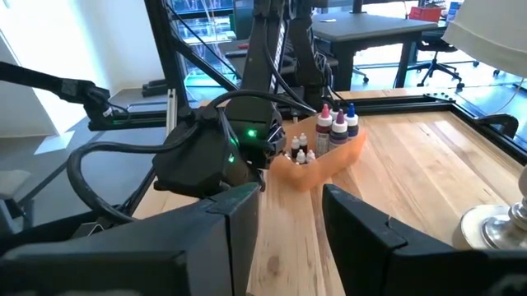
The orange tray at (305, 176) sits 46.9 centimeters from the camera.
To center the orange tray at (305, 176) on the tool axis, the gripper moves 5.2 centimeters to the right and 15.6 centimeters down.
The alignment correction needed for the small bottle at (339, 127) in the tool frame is 11.7 centimeters to the right and 8.0 centimeters down.
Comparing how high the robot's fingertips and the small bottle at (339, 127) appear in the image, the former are lower.
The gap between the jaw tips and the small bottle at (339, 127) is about 40.1 centimeters.
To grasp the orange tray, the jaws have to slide right.
